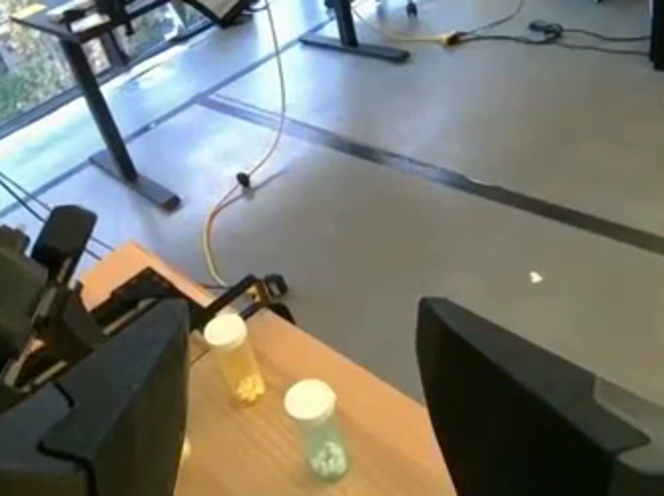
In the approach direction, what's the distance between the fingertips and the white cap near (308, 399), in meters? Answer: About 0.193m along the axis.
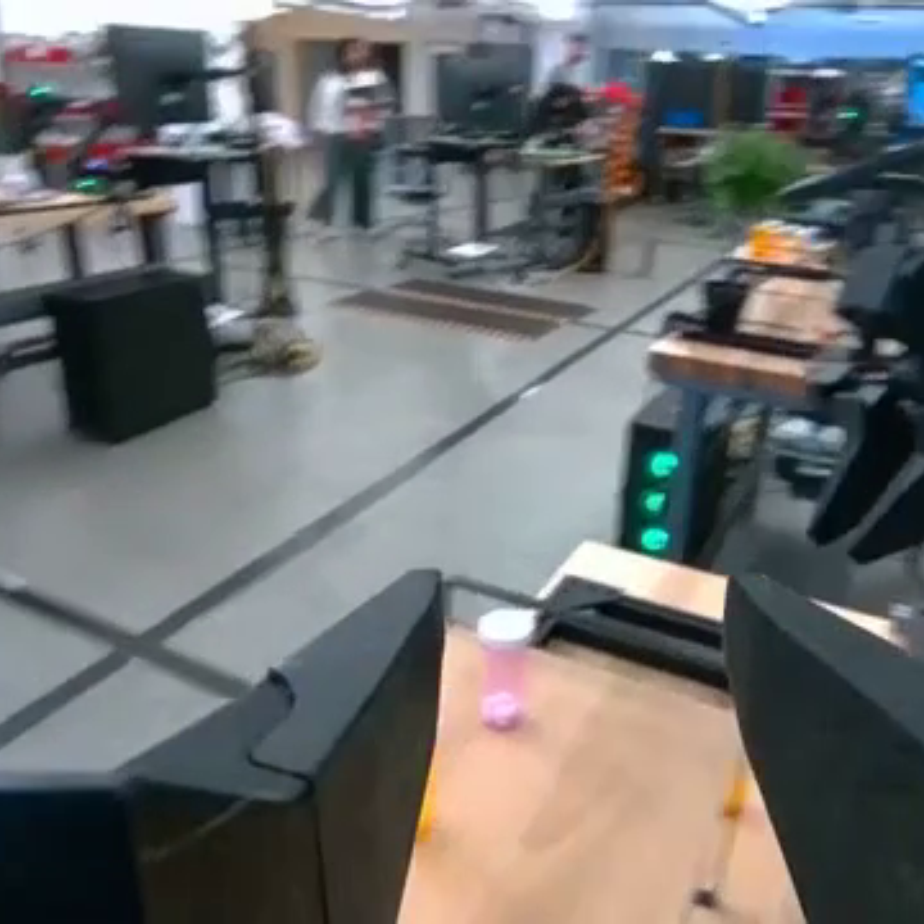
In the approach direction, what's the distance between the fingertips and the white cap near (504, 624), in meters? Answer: About 0.289m along the axis.
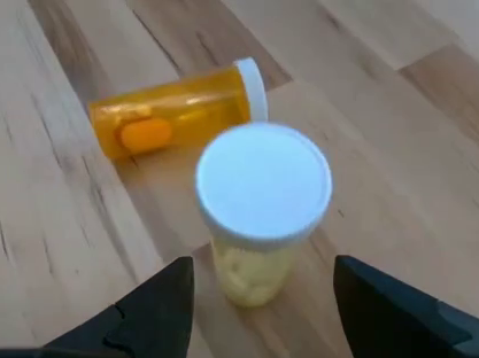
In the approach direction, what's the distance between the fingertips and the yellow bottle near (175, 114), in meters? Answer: About 0.047m along the axis.
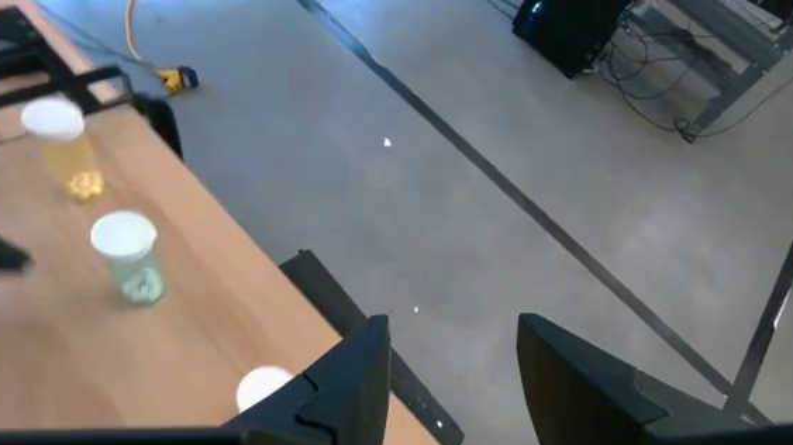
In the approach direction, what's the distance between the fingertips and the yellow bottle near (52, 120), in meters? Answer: About 0.155m along the axis.
